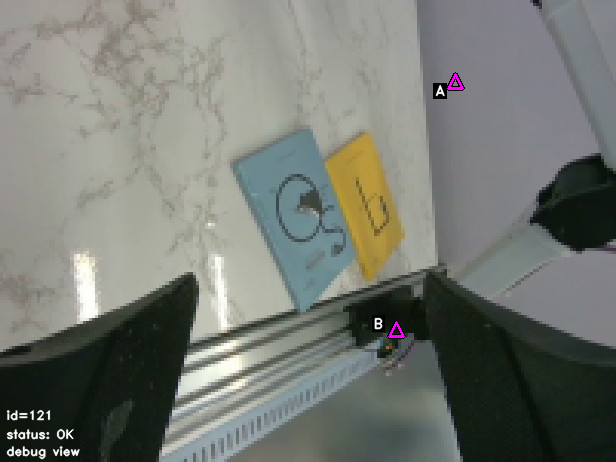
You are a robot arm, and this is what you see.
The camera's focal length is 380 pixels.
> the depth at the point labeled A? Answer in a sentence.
Measured from the camera, the point labeled A is 33.8 inches away.
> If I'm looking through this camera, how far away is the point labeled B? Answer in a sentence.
The distance from the camera to the point labeled B is 24.8 inches.
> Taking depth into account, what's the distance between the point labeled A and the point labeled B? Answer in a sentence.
The distance separating the point labeled A and the point labeled B is roughly 23.2 inches.
